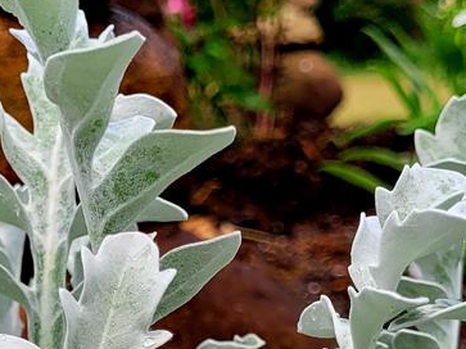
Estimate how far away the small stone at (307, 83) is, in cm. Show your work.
Endpoints: (307, 49), (307, 124)
True size: about 24.2 cm
Size in pixels = 124 - 49 = 75 px
Focal length: about 900 px
Depth = focal length * true size / size in pixels = 900 * 24.2 / 75 = 290.4 cm
